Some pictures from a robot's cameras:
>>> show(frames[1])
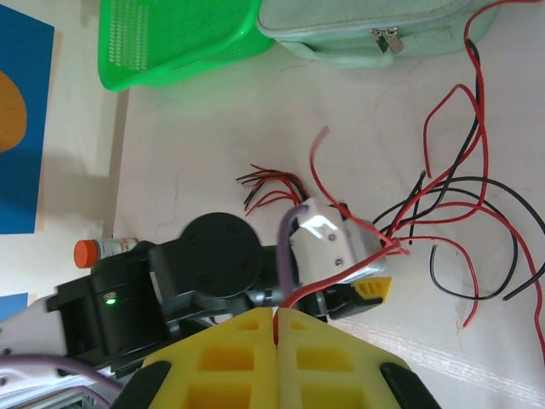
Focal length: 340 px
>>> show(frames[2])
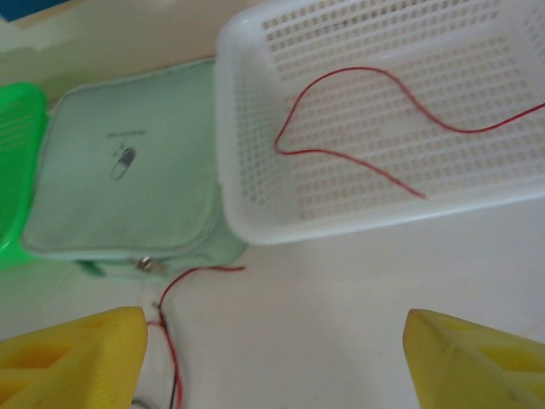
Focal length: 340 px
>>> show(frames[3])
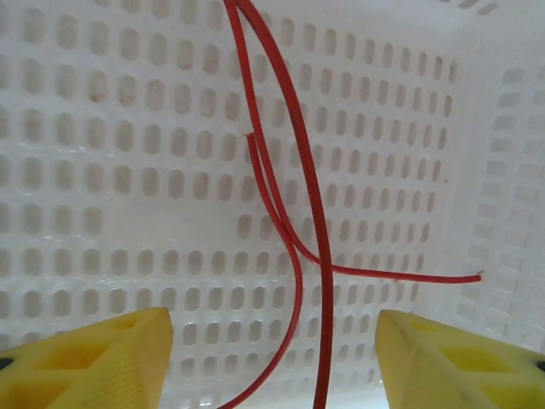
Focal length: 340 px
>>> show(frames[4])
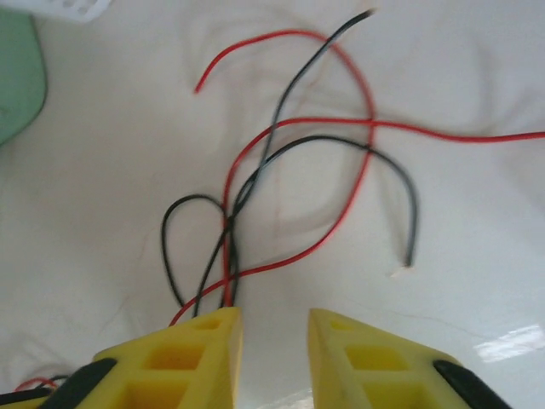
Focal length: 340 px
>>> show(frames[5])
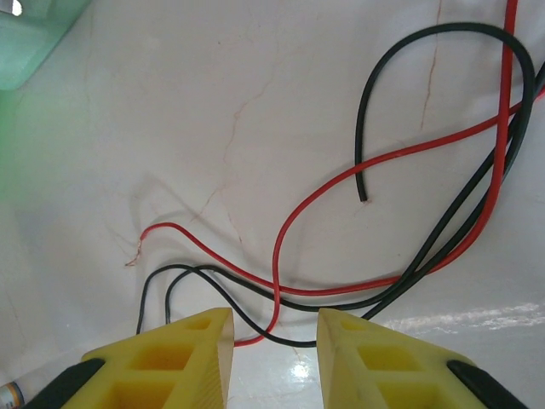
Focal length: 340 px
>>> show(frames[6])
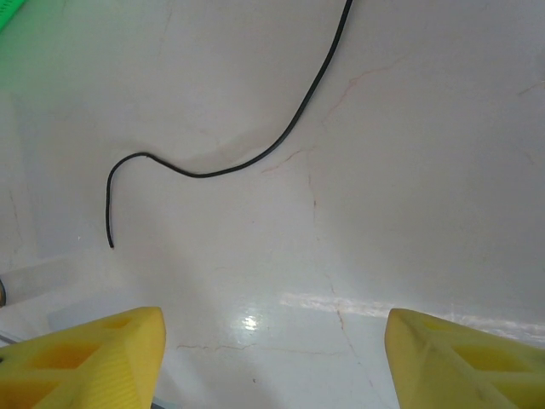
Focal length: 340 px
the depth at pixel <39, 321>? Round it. 47 cm.
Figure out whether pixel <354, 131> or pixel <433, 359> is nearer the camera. Pixel <433, 359>.
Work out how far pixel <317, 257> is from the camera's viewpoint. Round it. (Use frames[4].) 21 cm.
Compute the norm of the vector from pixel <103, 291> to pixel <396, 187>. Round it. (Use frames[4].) 23 cm.
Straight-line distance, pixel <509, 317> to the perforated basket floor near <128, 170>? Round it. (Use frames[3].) 17 cm.
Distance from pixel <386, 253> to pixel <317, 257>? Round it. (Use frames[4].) 4 cm.
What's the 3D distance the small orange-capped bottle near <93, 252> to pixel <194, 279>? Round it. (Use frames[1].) 47 cm.
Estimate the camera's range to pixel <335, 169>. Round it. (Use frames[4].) 20 cm.
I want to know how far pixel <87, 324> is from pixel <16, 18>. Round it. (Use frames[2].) 57 cm.
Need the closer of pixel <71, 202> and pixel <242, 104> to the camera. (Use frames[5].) Pixel <242, 104>.
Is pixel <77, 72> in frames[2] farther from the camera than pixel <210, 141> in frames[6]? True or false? True.
